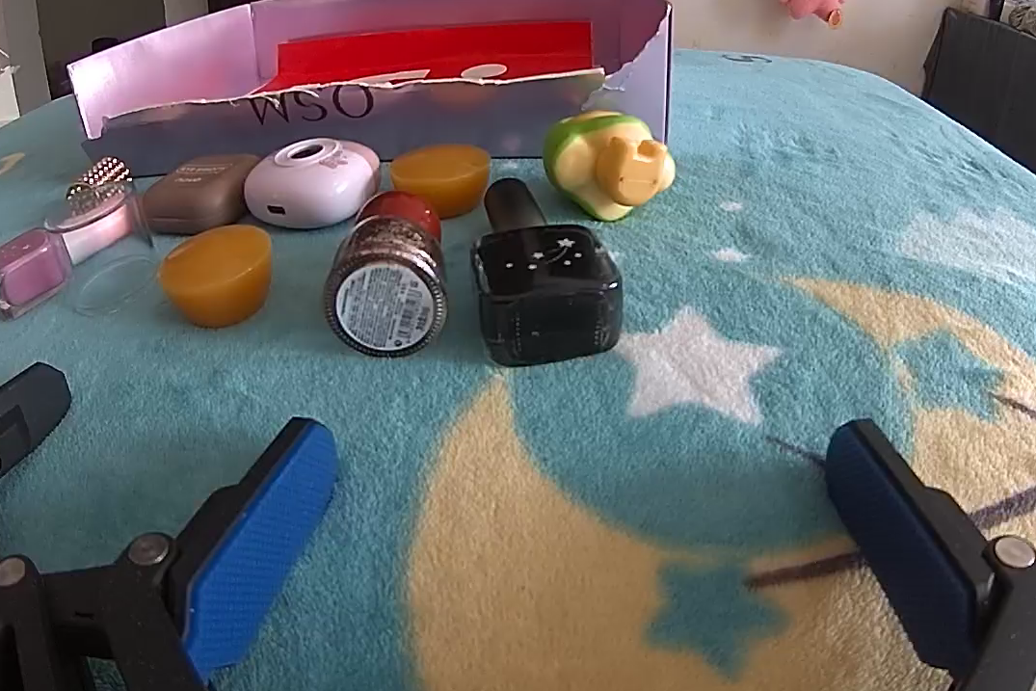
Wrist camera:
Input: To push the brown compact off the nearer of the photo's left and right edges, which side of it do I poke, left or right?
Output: Right.
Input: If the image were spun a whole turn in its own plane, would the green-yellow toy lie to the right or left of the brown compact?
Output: Right.
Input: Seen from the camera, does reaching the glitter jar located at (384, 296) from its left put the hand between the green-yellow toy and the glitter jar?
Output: No.
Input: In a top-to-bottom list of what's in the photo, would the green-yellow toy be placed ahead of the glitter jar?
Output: Yes.
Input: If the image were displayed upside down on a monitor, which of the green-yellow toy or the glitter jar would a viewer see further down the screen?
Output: The green-yellow toy.
